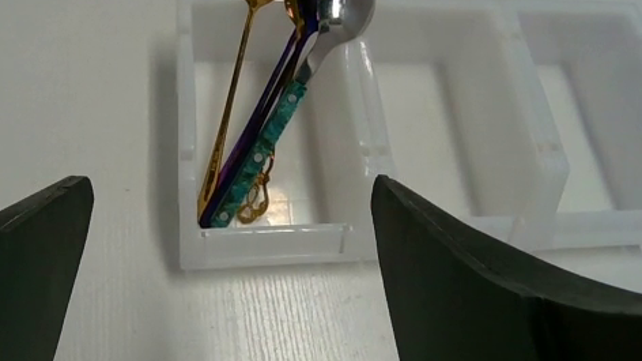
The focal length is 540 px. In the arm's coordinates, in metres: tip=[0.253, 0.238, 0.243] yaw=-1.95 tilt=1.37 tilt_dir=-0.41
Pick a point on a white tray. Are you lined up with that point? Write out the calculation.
White tray: pixel (529, 116)
Going straight down, the gripper lands at: (189, 316)
Offset right in the image: about 0.217 m
Offset up in the image: about 0.122 m
Image right, in the arm's axes = (cos(yaw), sin(yaw)) = (cos(-1.95), sin(-1.95)) = (-0.370, -0.929)
Image up, in the arm's axes = (-sin(yaw), cos(yaw)) = (0.929, -0.370)
Move = offset right * image right + offset up * image up = 0.217 * (-0.370, -0.929) + 0.122 * (0.929, -0.370) = (0.033, -0.247) m
New position = tip + move = (0.253, 0.238) + (0.033, -0.247) = (0.286, -0.009) m
Distance to move = sqrt(0.033^2 + (-0.247)^2) = 0.249 m
Lined up (within 0.02 m)? 0.249 >= 0.02, so no
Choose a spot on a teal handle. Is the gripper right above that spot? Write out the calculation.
Teal handle: pixel (263, 147)
Going straight down, the gripper lands at: (189, 316)
Offset right in the image: about 0.041 m
Offset up in the image: about 0.103 m
Image right, in the arm's axes = (cos(yaw), sin(yaw)) = (cos(-1.95), sin(-1.95)) = (-0.370, -0.929)
Image up, in the arm's axes = (-sin(yaw), cos(yaw)) = (0.929, -0.370)
Move = offset right * image right + offset up * image up = 0.041 * (-0.370, -0.929) + 0.103 * (0.929, -0.370) = (0.081, -0.076) m
New position = tip + move = (0.253, 0.238) + (0.081, -0.076) = (0.334, 0.162) m
Distance to move = sqrt(0.081^2 + (-0.076)^2) = 0.111 m
Lined up (within 0.02 m)? 0.111 >= 0.02, so no
